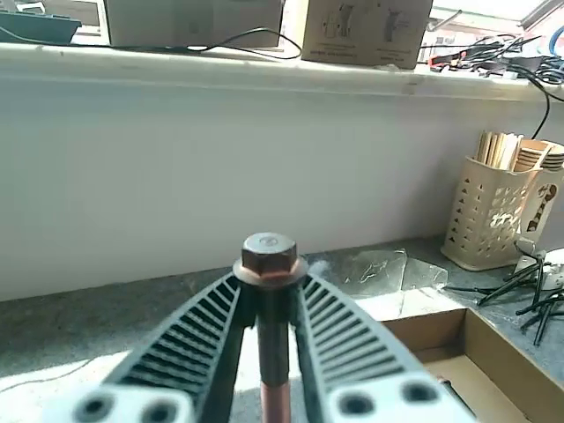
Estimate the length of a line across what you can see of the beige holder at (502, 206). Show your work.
Physical size ~ 15.2 cm
Opposite edges: (453, 204), (543, 227)
Size in pixels = sqrt((543 - 453)**2 + (227 - 204)**2) = 93 px
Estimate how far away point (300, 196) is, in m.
0.556
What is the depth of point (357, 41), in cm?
53.0
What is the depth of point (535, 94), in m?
0.612
